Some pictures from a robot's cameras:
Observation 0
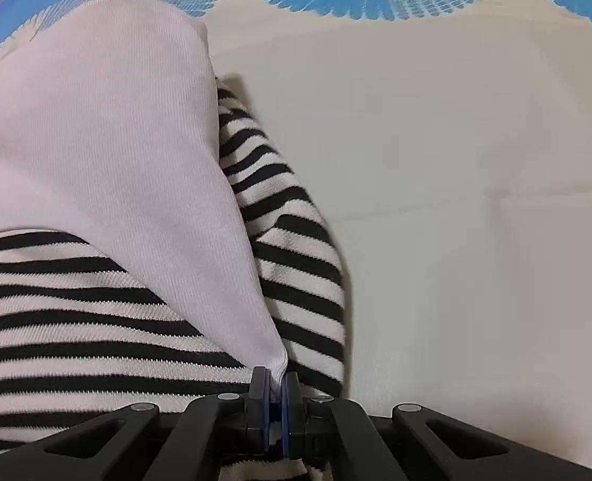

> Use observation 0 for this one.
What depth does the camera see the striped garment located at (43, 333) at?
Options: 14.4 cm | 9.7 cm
14.4 cm
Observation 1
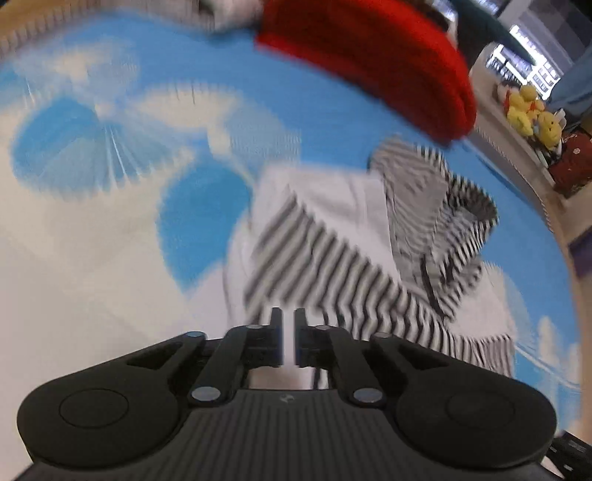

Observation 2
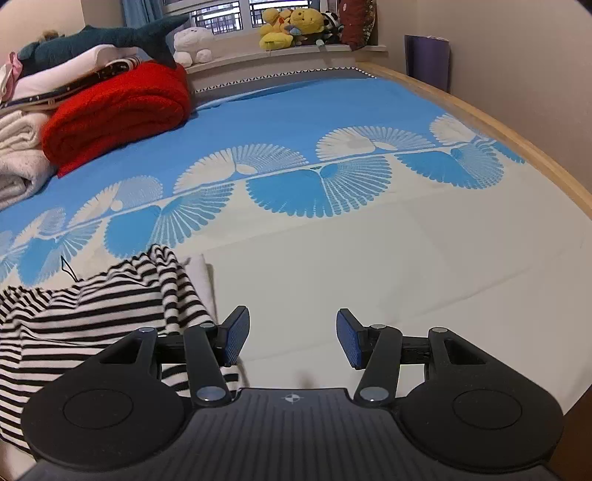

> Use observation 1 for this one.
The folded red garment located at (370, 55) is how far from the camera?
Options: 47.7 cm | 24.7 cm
47.7 cm
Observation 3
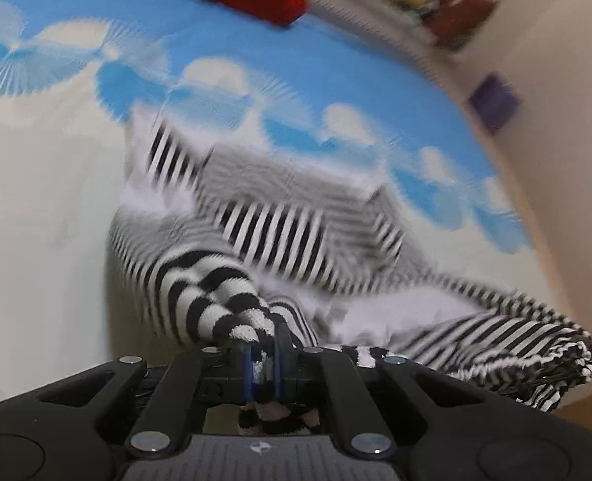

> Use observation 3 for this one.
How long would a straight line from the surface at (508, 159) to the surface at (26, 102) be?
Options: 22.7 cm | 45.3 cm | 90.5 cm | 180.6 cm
180.6 cm
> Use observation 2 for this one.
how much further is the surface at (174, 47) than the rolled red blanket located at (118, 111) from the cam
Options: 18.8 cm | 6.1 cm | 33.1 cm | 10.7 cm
33.1 cm
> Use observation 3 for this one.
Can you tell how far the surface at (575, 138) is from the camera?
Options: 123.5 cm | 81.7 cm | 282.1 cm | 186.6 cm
123.5 cm
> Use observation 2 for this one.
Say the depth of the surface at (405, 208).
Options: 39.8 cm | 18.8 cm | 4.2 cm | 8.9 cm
39.8 cm
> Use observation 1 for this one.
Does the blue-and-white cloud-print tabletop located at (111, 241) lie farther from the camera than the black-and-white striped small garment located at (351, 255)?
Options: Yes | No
No
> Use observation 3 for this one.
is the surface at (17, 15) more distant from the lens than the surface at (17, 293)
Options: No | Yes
Yes
